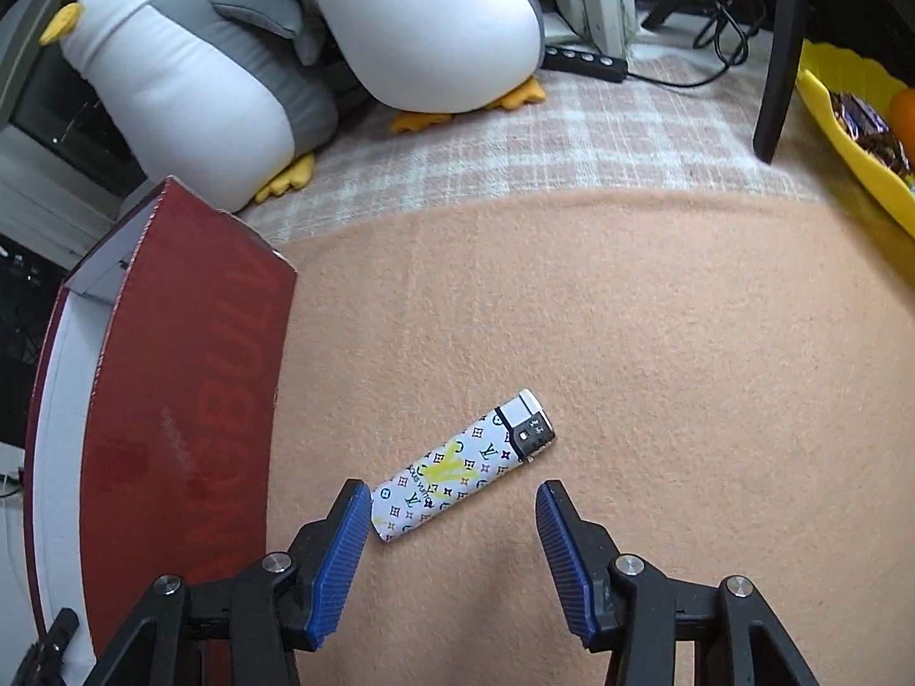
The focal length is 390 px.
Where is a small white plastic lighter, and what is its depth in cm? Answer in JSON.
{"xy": [460, 470], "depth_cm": 14.3}
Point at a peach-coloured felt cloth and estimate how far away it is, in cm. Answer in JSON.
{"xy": [639, 329], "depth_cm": 14.4}
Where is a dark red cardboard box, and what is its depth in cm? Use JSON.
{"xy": [186, 392], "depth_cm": 13.6}
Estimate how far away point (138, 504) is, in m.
0.107
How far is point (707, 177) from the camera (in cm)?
14.8
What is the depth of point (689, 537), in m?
0.118
